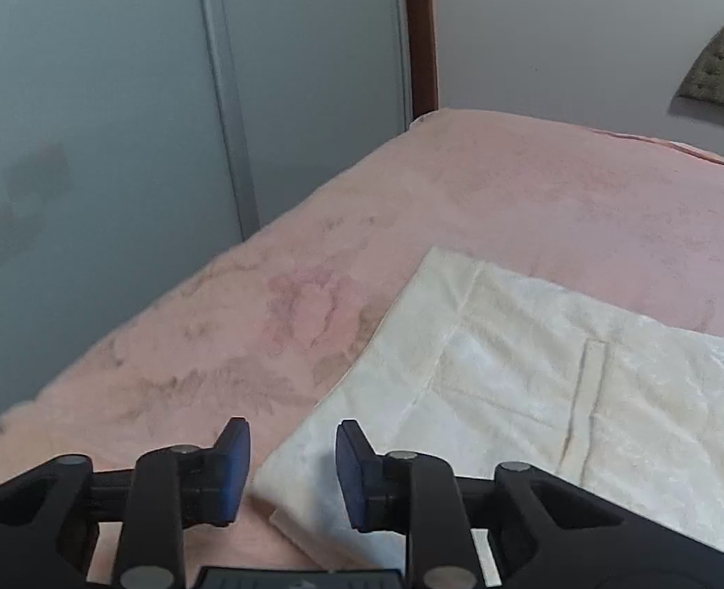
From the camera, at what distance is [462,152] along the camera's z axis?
54.3 cm

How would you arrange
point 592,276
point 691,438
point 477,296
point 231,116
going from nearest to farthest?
point 691,438 < point 477,296 < point 592,276 < point 231,116

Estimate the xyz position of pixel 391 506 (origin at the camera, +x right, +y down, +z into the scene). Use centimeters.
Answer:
(0.7, 4.3, 10.0)

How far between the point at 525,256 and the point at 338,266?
0.137 meters

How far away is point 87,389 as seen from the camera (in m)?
0.265

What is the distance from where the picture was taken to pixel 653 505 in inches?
7.07

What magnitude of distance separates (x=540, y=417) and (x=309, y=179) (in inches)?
38.22

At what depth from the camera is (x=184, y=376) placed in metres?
0.272

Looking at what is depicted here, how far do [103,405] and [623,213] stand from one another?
1.444 ft

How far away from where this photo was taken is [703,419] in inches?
8.40

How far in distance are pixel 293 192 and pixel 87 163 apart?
20.18 inches

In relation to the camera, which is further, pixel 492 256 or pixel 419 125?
pixel 419 125

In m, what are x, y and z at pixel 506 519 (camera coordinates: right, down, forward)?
(0.027, 0.041, 0.087)

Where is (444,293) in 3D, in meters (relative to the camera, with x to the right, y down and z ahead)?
(0.046, -0.001, 0.287)

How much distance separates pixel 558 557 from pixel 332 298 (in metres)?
0.274

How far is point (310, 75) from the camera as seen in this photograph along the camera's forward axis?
1037 millimetres

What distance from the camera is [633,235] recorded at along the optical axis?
397mm

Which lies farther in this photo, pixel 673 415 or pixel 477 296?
pixel 477 296

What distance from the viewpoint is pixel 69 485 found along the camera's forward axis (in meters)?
0.081

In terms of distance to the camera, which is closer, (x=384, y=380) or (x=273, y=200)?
(x=384, y=380)

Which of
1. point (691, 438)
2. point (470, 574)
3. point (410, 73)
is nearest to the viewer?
point (470, 574)

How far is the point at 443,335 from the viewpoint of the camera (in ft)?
0.850

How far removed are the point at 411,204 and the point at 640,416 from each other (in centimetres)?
27.0
